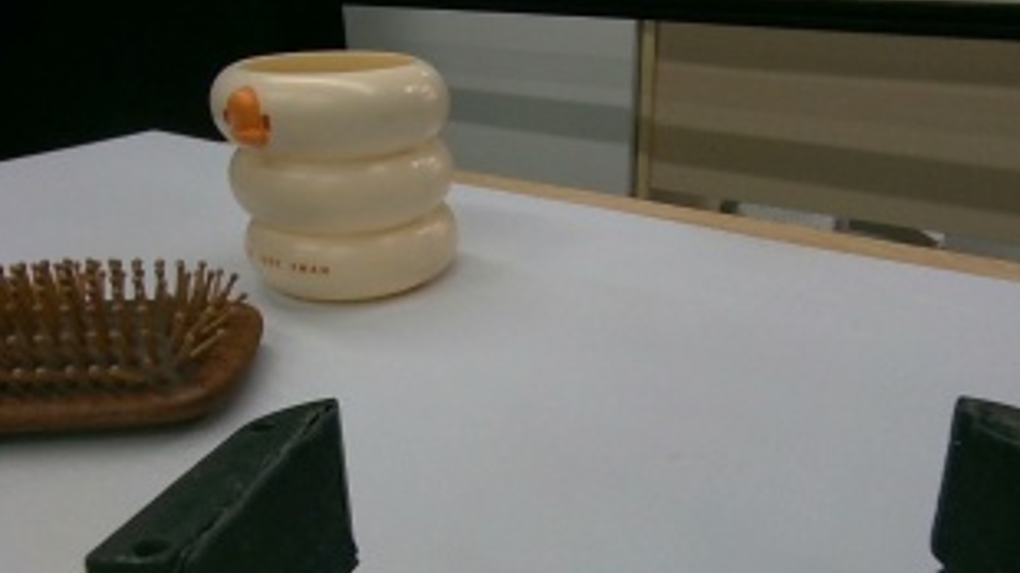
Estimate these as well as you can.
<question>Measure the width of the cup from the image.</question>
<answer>0.095 m</answer>
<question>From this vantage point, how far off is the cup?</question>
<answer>The depth is 0.303 m.</answer>
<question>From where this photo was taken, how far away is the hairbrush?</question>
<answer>0.248 m from the camera.</answer>
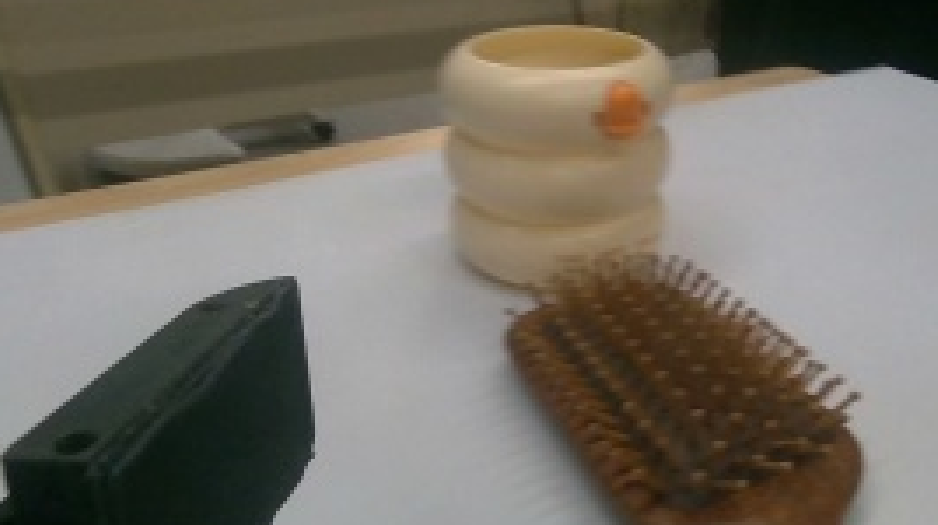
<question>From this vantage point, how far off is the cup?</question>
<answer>The depth is 0.305 m.</answer>
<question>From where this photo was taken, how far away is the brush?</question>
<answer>0.232 m from the camera.</answer>
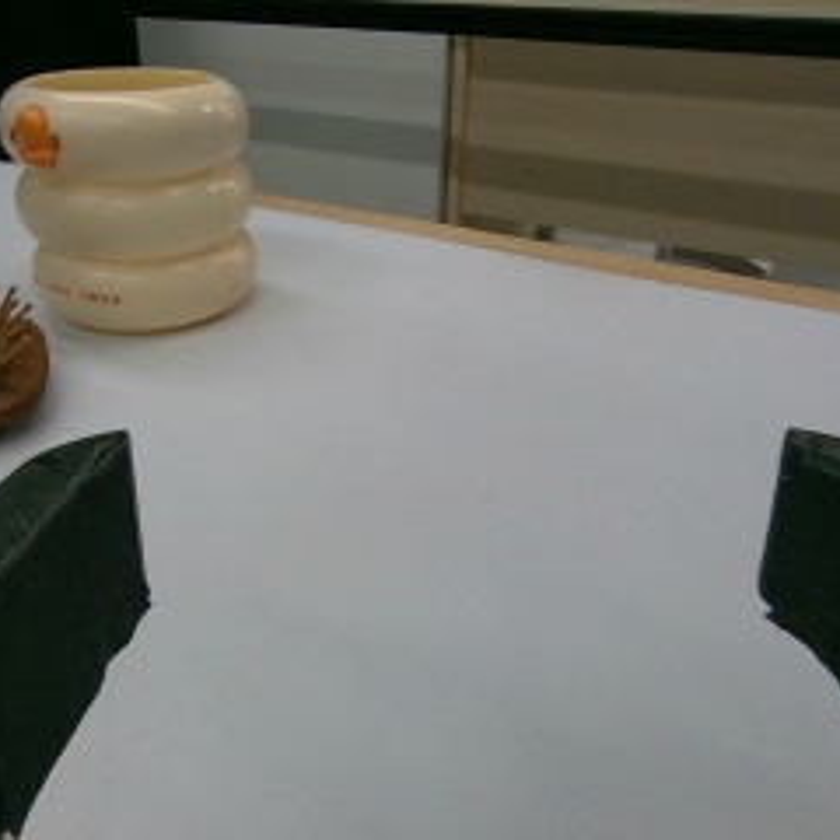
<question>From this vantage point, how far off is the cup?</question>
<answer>The depth is 0.301 m.</answer>
